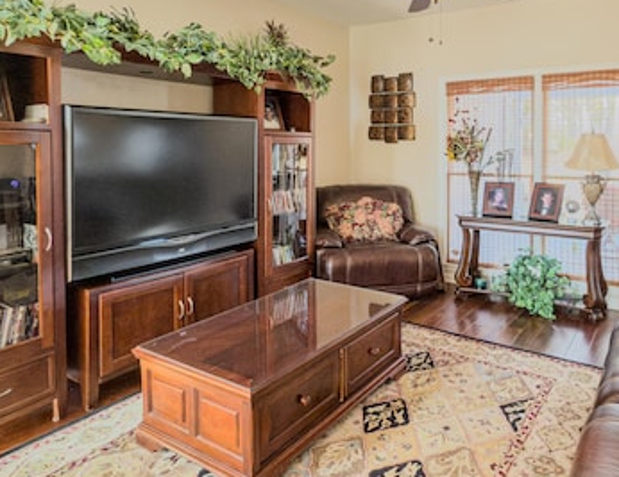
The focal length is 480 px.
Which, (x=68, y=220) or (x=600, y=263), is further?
(x=600, y=263)

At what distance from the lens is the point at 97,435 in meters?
2.75

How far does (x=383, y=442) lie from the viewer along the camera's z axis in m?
2.43

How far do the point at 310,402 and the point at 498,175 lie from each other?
299cm

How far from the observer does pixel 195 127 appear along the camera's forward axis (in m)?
3.40

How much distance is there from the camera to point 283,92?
411 cm

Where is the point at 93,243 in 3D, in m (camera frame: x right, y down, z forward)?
(-1.15, -0.01, 2.98)

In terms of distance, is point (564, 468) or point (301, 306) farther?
point (301, 306)

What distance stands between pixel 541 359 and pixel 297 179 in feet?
7.76

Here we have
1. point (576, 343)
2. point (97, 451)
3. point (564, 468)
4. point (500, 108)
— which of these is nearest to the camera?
point (564, 468)

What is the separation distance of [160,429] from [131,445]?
23 centimetres

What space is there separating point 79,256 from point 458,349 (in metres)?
2.38

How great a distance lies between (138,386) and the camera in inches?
128

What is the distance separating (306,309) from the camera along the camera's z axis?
2.86 meters

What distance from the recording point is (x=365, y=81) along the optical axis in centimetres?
517

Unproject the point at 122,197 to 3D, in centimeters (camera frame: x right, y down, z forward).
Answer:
(-106, -28, 308)

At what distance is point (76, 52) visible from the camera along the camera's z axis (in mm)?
2773

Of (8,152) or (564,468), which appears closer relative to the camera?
(564,468)

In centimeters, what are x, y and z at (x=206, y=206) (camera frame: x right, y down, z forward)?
(-68, -26, 355)

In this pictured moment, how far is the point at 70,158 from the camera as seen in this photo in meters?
2.79

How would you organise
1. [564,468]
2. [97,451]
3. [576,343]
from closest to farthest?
[564,468]
[97,451]
[576,343]

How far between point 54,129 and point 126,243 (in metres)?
0.77

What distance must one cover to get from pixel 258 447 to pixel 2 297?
1559 mm
